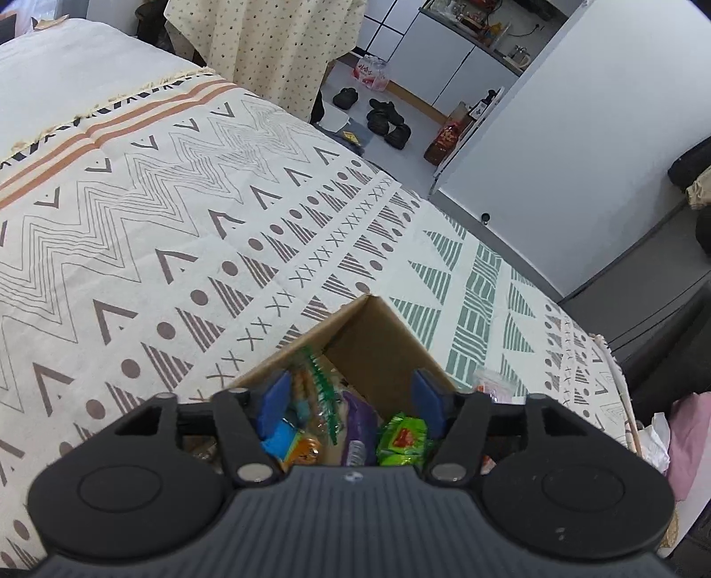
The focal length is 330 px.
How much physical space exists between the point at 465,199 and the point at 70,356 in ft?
5.18

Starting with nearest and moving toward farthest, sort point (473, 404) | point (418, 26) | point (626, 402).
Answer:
point (473, 404) < point (626, 402) < point (418, 26)

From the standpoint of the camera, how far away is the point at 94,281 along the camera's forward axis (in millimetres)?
234

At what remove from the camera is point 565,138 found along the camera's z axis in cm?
105.8

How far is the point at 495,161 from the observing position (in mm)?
1283

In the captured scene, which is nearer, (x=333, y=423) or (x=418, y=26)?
(x=333, y=423)

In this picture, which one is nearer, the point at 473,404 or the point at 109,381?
the point at 473,404

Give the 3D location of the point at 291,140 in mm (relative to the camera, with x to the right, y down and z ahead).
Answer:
(-99, -256, 498)

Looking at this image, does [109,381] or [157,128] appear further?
[157,128]

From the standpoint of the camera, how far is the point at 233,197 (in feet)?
1.22

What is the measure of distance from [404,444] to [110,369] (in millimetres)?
236

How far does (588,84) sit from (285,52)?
1162mm

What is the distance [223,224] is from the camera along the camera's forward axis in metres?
0.34

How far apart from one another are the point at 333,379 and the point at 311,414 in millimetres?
73

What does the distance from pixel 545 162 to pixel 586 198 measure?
26.3 cm

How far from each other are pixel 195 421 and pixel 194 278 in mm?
234

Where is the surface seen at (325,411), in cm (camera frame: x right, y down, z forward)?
(-1.8, 8.1, 22.0)

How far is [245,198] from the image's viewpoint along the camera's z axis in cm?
38.1

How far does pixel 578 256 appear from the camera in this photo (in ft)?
4.47

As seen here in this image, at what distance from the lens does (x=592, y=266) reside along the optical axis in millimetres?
1353

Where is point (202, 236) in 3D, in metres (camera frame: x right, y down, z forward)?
(-0.156, -0.062, 0.318)

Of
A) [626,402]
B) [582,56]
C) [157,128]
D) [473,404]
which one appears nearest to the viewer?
[473,404]

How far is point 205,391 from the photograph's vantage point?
0.24 metres
